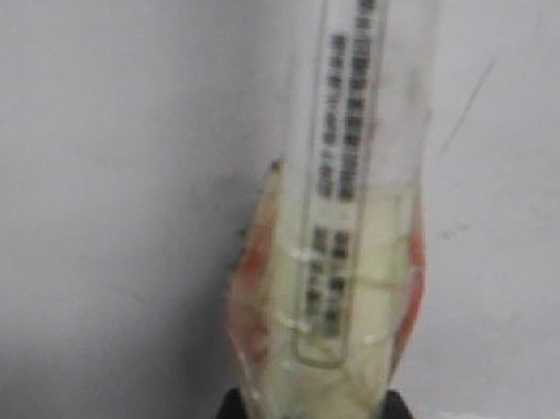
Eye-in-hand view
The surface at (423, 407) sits 149 millimetres from the camera.
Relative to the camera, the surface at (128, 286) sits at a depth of 127 millimetres.
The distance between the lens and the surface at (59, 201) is 119 millimetres.
